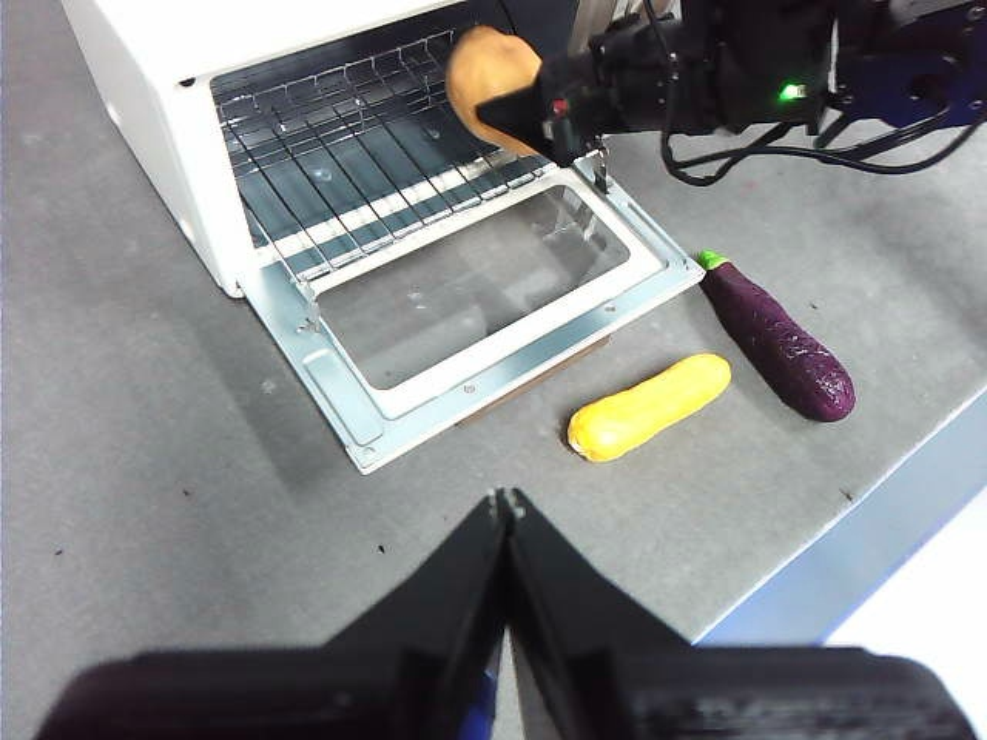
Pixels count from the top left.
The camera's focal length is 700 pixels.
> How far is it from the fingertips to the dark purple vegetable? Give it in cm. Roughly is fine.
43 centimetres.
